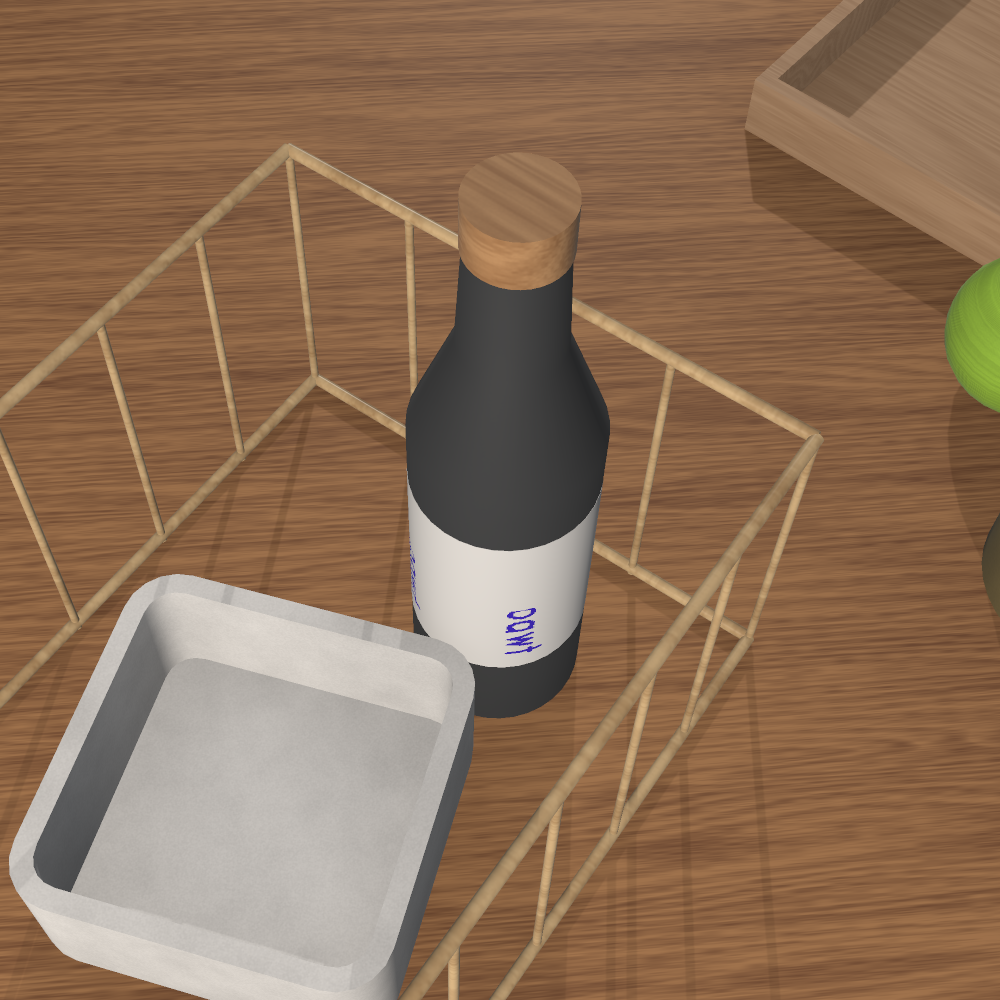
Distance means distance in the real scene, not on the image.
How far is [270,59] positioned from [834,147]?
268 mm

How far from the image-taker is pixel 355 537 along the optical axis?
59.1 centimetres

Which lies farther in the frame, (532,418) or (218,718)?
(218,718)

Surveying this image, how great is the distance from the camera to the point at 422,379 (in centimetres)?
44.6

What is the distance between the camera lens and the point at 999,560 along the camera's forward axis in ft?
1.875

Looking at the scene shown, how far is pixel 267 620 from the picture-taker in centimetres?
51.8

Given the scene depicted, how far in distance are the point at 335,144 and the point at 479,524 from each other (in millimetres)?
319

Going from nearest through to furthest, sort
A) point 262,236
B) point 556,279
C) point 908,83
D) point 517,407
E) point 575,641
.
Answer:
point 556,279 → point 517,407 → point 575,641 → point 262,236 → point 908,83

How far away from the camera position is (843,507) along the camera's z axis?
60.5cm

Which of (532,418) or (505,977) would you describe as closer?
(532,418)

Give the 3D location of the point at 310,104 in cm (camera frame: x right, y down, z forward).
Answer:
(-8.8, -18.4, 72.0)

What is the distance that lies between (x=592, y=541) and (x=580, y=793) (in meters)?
0.101

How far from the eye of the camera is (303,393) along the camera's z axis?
2.043ft

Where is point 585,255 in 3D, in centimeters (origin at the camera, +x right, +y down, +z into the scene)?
(3.7, -10.6, 67.3)

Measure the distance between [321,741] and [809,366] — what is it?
0.846ft

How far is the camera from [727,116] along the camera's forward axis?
72.3cm

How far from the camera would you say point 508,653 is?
0.510m
